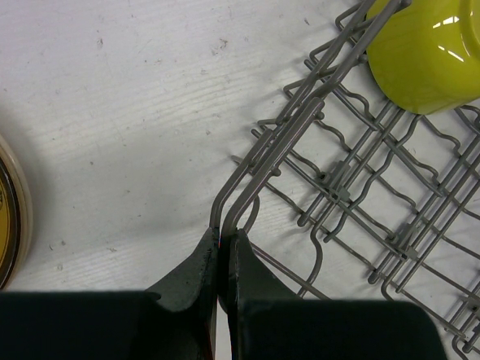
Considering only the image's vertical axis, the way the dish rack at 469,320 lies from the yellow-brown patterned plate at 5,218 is down.
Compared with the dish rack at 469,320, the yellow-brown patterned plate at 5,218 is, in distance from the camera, closer.
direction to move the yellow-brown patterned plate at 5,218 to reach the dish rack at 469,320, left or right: right
